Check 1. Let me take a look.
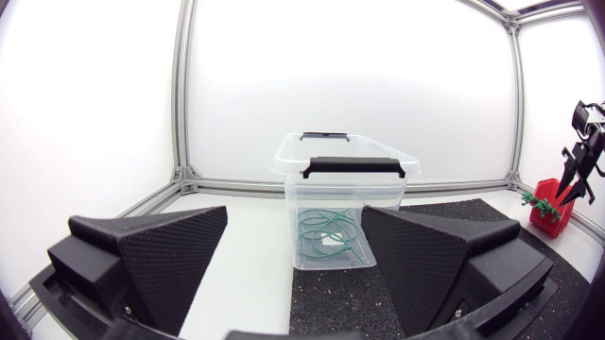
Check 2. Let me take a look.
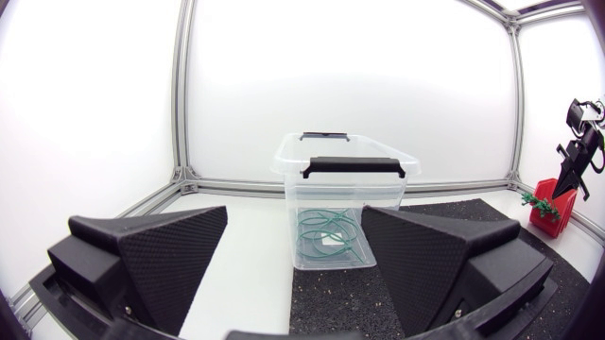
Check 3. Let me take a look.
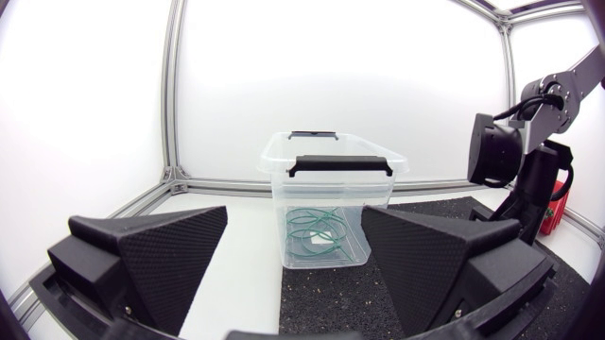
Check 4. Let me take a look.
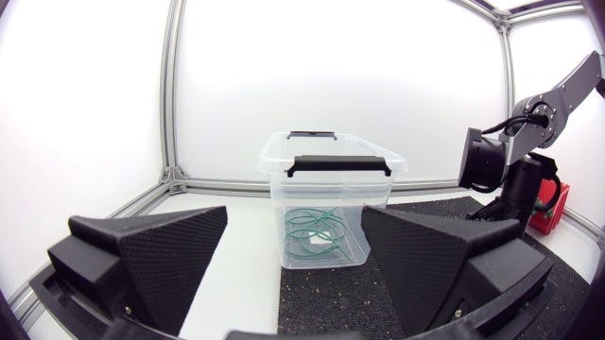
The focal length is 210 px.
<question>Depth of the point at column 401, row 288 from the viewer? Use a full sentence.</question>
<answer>From the viewpoint of this photo, the point at column 401, row 288 is 6.2 cm away.</answer>
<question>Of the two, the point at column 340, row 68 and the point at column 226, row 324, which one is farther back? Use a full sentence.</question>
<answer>Comparing the point at column 226, row 324 and the point at column 340, row 68, the more distant object is the point at column 340, row 68.</answer>
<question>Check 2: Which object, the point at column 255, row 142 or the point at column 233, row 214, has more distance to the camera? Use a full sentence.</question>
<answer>Measured from the camera, the farther of the point at column 255, row 142 and the point at column 233, row 214 is the point at column 255, row 142.</answer>
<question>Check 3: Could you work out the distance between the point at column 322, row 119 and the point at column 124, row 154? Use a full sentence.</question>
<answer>The estimated distance from the point at column 124, row 154 to the point at column 322, row 119 is 54.1 cm.</answer>
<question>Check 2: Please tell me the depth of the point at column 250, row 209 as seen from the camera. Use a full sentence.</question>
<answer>Measured from the camera, the point at column 250, row 209 is 52.8 cm away.</answer>
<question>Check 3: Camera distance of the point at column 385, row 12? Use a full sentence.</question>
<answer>The point at column 385, row 12 appears at a camera distance of 53.4 cm.</answer>
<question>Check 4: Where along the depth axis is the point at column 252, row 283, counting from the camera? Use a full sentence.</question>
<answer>The depth of the point at column 252, row 283 is 27.2 cm.</answer>
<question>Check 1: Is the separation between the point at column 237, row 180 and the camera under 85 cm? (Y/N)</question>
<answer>Y</answer>
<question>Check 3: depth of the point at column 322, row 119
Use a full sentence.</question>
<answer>The depth of the point at column 322, row 119 is 60.5 cm.</answer>
